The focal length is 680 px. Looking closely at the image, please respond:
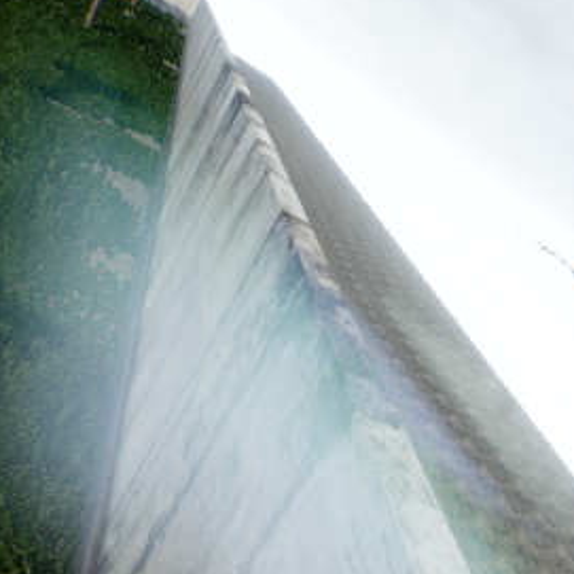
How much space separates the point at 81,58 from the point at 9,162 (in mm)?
14644

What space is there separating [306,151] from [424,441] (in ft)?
111

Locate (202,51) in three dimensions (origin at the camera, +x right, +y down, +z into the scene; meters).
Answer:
(-2.50, -7.64, 25.43)

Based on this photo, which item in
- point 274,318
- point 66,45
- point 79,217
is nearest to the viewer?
point 274,318

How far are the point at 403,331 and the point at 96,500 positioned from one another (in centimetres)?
1388

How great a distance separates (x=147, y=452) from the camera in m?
5.31

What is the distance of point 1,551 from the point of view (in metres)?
5.68

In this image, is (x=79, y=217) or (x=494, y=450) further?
(x=494, y=450)

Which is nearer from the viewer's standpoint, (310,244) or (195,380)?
(310,244)

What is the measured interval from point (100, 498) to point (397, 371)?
10471 millimetres

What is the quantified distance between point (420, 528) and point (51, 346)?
24.5ft

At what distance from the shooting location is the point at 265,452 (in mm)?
2999

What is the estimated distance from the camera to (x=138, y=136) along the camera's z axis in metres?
22.9

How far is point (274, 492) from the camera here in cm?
271

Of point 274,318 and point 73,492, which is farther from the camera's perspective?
point 73,492

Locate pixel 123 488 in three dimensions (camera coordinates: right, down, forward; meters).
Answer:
(-1.24, 1.60, 5.53)

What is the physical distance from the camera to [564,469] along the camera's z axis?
15563mm

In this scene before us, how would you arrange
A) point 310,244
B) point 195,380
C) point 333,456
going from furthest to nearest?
point 195,380
point 310,244
point 333,456

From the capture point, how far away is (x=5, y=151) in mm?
13996

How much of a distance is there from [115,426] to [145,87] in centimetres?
2512

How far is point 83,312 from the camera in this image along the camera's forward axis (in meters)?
10.8

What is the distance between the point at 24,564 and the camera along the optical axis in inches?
210

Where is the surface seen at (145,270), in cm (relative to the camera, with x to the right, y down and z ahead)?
(-202, -16, 1110)
